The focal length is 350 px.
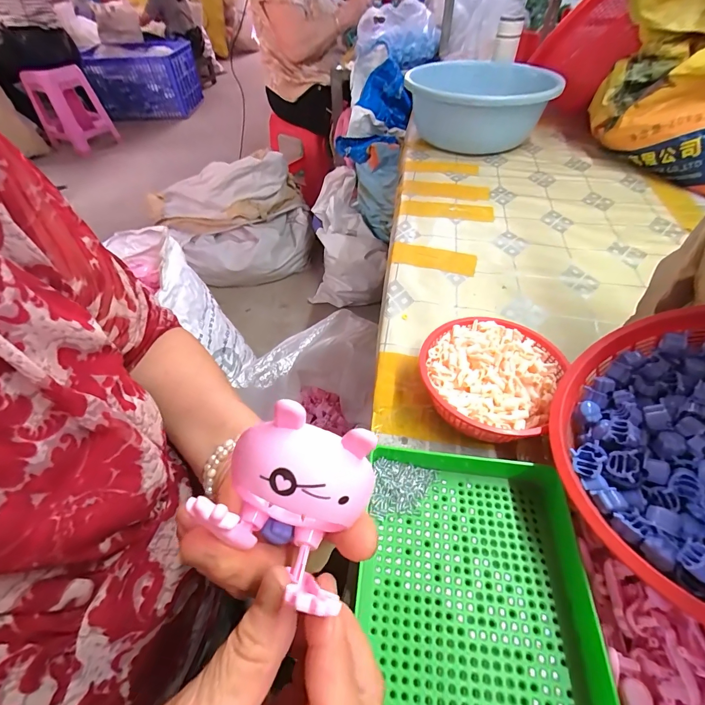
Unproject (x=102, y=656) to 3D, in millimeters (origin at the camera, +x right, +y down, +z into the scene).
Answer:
(-151, 183, 211)

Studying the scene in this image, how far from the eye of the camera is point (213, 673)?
0.12m

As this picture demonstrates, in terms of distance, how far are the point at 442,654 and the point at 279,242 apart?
1.43 m

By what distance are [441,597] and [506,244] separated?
19.32 inches

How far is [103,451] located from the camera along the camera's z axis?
0.654ft

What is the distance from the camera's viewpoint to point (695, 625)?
0.20 meters

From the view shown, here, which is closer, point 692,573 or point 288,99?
point 692,573

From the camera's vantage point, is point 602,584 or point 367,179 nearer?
point 602,584

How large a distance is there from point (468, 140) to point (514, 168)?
14.5cm

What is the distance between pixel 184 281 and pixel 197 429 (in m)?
0.43

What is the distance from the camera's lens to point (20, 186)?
184 mm

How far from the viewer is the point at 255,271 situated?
1.39 m

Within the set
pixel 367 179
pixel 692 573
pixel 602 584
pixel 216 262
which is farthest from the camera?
pixel 216 262

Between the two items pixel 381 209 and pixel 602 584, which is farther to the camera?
pixel 381 209

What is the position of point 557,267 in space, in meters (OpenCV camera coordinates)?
(0.293, -0.121, 0.500)

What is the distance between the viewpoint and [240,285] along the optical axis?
1.41m

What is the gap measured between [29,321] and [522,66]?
111.2 cm

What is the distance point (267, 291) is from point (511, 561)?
1339 mm

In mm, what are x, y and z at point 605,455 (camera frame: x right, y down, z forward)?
(183, 74, 252)

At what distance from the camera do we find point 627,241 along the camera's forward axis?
1.790 feet

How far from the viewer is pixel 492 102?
2.174 ft

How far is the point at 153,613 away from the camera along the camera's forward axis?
23.4cm

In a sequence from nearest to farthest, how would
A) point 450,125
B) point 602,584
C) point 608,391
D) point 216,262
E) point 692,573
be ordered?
point 692,573 < point 602,584 < point 608,391 < point 450,125 < point 216,262
